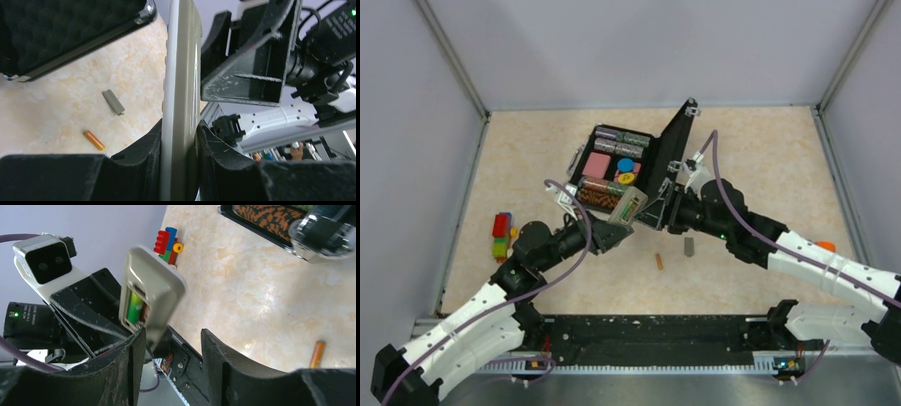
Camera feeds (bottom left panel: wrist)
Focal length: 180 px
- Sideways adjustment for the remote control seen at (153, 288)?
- 12 millimeters left, approximately.
